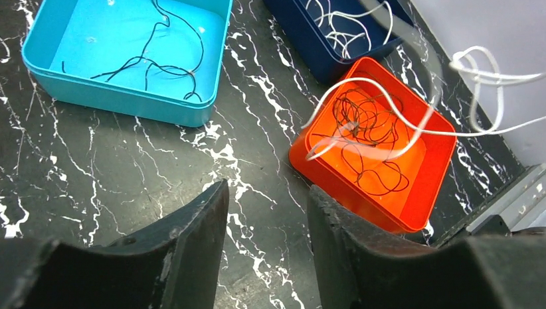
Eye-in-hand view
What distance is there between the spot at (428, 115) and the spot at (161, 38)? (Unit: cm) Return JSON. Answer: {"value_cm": 39.0}
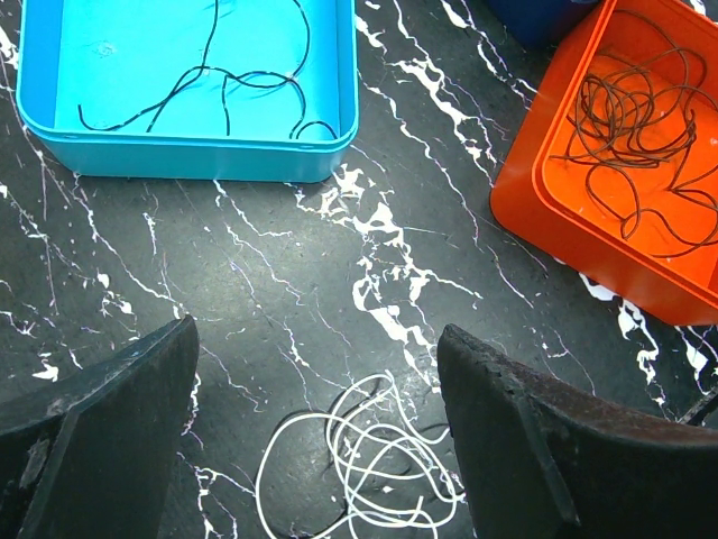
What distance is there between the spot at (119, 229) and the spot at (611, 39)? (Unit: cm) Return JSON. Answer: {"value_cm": 38.8}
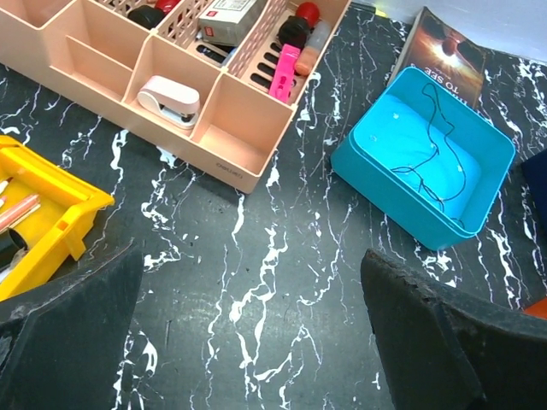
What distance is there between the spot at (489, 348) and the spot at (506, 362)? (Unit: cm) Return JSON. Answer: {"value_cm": 0.5}
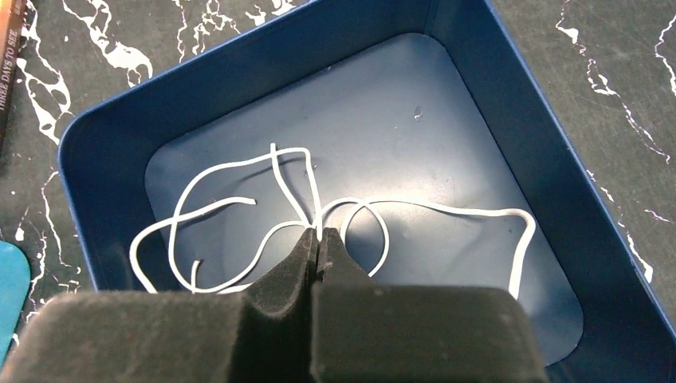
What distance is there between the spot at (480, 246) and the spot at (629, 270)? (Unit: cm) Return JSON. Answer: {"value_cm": 6.2}
